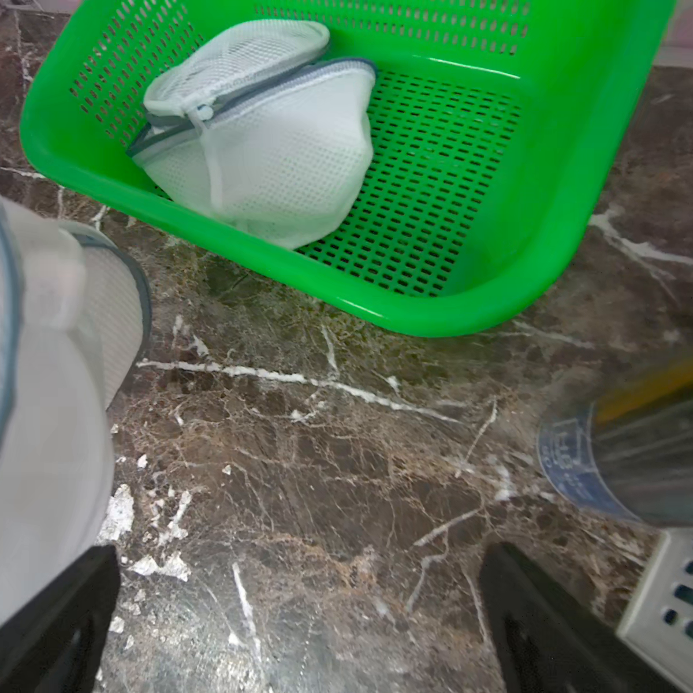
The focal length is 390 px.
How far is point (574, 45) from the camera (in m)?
0.252
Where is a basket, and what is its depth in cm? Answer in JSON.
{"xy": [508, 85], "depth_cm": 29.6}
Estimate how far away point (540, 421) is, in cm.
24.0
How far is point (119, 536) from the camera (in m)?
0.291
